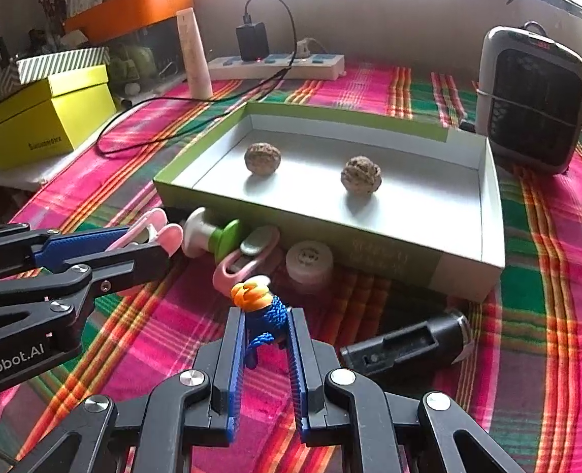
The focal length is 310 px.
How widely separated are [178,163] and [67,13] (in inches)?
23.57

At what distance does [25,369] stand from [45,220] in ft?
0.937

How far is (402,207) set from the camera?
0.221 meters

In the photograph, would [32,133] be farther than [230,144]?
Yes

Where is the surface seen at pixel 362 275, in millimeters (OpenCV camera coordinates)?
(43, 23, 184)

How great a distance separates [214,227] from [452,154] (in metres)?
0.213

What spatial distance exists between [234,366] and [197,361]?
1.2cm

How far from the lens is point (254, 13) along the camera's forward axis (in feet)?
1.750

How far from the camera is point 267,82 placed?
425mm

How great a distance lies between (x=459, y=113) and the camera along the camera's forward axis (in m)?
0.336

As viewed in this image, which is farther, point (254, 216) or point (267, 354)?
point (254, 216)

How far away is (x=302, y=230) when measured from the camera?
0.183 m

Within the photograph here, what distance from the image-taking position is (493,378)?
0.423 feet

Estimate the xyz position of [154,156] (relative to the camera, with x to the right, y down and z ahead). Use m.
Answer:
(-0.151, -0.091, 0.319)

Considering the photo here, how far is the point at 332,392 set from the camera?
2.99 inches

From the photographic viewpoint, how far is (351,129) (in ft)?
0.916

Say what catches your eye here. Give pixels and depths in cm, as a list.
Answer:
- blue toy (267, 314): 11.4 cm
